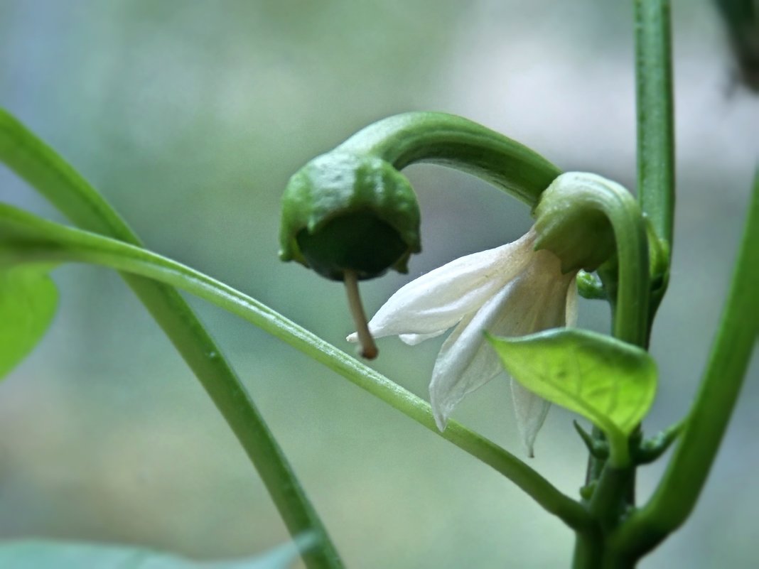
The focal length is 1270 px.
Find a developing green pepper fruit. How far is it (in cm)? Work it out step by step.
Pixel: (350, 223)
Edge pixels: (331, 153), (375, 355)
Size in the image = sqrt((375 - 331)^2 + (355 - 153)^2) = 207 px
True size: about 1.1 cm
Depth = focal length * true size / size in the image = 1270 * 1.1 / 207 = 6.7 cm
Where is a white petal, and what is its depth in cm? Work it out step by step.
Pixel: (501, 320)
Edge pixels: (442, 427), (557, 258)
Size in the image = sqrt((557 - 442)^2 + (427 - 258)^2) = 204 px
True size: about 1.3 cm
Depth = focal length * true size / size in the image = 1270 * 1.3 / 204 = 8.1 cm
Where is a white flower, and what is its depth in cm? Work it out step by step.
Pixel: (475, 311)
Edge pixels: (350, 341), (559, 268)
Size in the image = sqrt((559 - 350)^2 + (341 - 268)^2) = 221 px
True size: about 1.4 cm
Depth = focal length * true size / size in the image = 1270 * 1.4 / 221 = 8.0 cm
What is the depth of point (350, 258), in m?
0.067
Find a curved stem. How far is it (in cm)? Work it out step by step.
Pixel: (455, 151)
Edge pixels: (359, 131), (558, 174)
Size in the image = sqrt((558 - 359)^2 + (174 - 131)^2) = 204 px
True size: about 1.2 cm
Depth = focal length * true size / size in the image = 1270 * 1.2 / 204 = 7.5 cm
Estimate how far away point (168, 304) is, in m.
0.076
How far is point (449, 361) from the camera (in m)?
0.078
